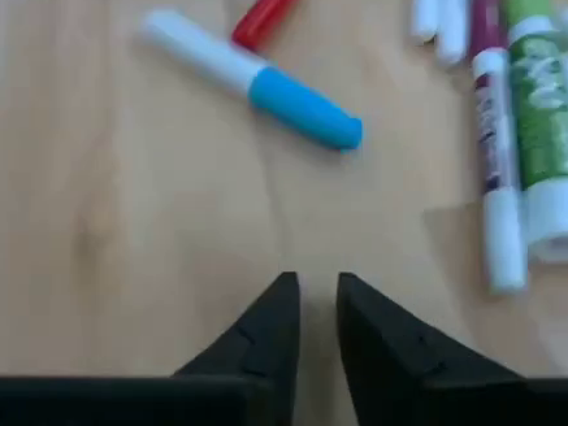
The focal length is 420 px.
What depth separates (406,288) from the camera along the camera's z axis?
0.12m

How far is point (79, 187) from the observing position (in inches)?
4.77

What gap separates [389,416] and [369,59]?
0.423ft

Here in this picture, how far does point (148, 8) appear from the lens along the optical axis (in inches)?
6.31

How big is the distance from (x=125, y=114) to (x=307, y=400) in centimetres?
10.2

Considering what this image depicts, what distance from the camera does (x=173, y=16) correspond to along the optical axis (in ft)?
0.49

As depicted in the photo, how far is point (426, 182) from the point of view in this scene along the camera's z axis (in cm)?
13.4

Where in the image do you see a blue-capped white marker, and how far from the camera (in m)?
[251, 79], 0.134 m

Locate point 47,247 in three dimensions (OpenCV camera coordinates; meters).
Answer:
(-0.064, 0.009, 0.112)

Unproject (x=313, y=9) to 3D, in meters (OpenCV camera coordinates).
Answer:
(0.012, -0.081, 0.169)

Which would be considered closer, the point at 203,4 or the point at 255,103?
the point at 255,103

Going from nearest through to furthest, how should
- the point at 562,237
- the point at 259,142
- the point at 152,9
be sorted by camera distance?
the point at 562,237, the point at 259,142, the point at 152,9

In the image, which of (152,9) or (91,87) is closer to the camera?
(91,87)

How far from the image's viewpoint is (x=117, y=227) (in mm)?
116

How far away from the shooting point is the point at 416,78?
0.512 feet

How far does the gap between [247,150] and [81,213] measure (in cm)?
5.2

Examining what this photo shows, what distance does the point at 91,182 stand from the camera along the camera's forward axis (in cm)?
12.2

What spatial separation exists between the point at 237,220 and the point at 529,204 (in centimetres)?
8.3
